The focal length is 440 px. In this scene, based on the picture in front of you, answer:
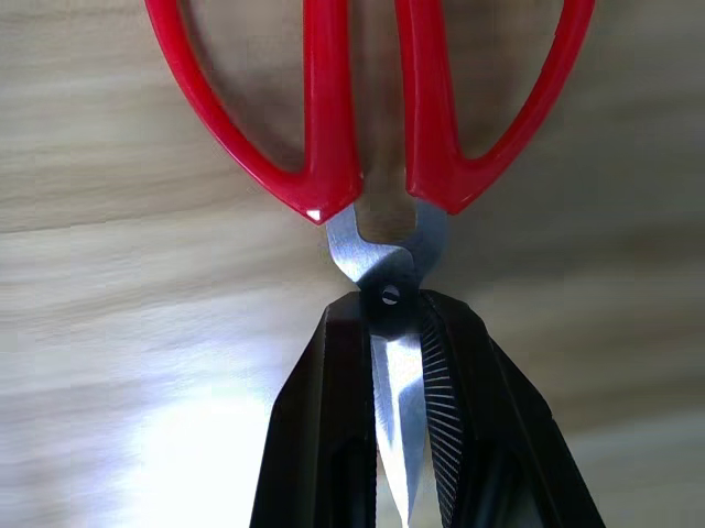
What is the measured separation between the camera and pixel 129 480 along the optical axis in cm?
11.8

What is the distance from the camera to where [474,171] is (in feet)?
0.283

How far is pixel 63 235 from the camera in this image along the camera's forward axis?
0.100 metres

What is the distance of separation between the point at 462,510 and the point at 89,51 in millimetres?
113

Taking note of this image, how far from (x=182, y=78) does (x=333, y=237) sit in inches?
1.71

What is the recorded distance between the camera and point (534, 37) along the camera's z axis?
9.4cm

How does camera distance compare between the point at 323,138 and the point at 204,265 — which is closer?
the point at 323,138

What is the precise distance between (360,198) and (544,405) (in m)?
0.052

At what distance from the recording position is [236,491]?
0.402 ft

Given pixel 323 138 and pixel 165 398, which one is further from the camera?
pixel 165 398

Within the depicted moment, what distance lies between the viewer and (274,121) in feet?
0.306

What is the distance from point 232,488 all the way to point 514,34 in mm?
137

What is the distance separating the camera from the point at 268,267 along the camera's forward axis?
10.7 cm

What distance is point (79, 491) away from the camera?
0.118m

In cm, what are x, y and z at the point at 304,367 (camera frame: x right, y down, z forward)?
(-0.8, 1.7, 7.2)

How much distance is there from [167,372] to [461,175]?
0.285ft

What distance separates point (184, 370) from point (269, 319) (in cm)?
2.6

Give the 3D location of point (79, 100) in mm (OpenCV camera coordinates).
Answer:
(-59, -36, 93)

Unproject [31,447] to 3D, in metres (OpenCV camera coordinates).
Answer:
(-0.085, 0.048, 0.113)

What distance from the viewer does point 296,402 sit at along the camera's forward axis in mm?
66
